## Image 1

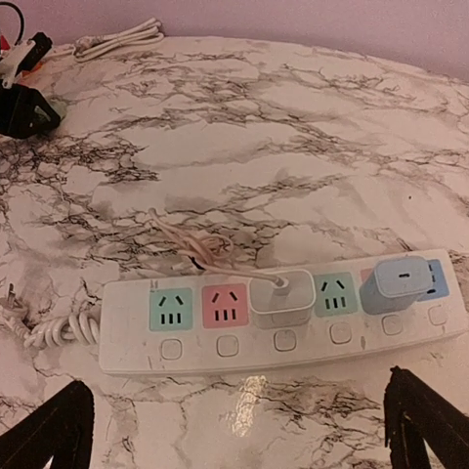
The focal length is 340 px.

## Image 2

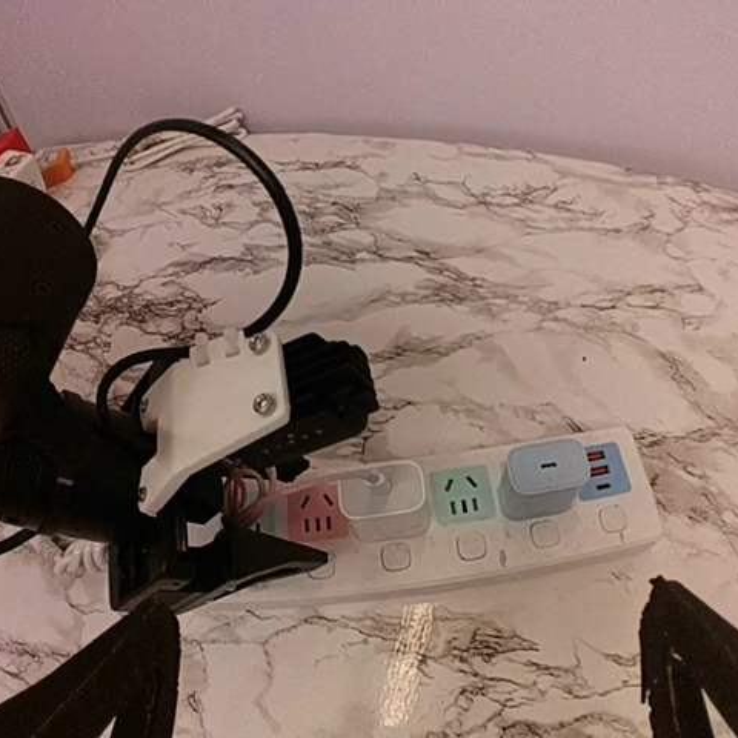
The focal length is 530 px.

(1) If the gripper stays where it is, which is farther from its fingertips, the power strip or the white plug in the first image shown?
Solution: The power strip
